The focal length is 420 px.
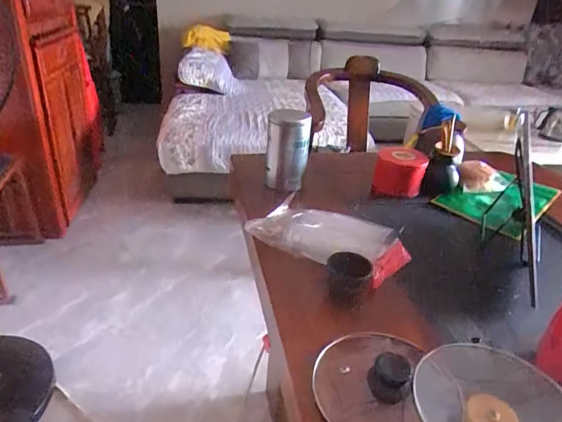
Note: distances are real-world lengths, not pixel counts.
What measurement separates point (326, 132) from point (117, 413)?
70.00 inches

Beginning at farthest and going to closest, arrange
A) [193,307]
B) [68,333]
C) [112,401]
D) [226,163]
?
[226,163], [193,307], [68,333], [112,401]

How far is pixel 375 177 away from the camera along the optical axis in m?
0.956

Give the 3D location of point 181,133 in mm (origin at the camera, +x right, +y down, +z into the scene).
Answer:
(-526, -407, 2234)

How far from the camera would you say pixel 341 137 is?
7.617ft

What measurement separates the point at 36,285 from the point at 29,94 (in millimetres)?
805

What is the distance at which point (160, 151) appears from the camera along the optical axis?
2.273m

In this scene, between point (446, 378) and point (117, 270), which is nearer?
point (446, 378)

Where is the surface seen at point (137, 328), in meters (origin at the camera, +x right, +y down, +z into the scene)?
(-0.502, 0.411, 1.477)

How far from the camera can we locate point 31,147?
6.249 ft

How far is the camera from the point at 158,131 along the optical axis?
7.618ft

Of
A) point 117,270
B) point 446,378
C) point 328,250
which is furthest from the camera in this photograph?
point 117,270

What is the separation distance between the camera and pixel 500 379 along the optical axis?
0.466 metres

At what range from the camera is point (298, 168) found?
886 mm

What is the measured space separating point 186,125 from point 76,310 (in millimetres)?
1086

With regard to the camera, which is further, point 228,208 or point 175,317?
point 228,208

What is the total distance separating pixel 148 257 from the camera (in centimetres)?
206.2

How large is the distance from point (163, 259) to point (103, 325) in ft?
1.780

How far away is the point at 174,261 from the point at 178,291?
276 millimetres

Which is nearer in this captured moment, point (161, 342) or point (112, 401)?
point (112, 401)

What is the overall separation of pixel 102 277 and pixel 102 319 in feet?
1.119

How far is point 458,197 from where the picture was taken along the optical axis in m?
0.950

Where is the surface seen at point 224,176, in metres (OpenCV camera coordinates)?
(-0.280, -0.169, 2.095)
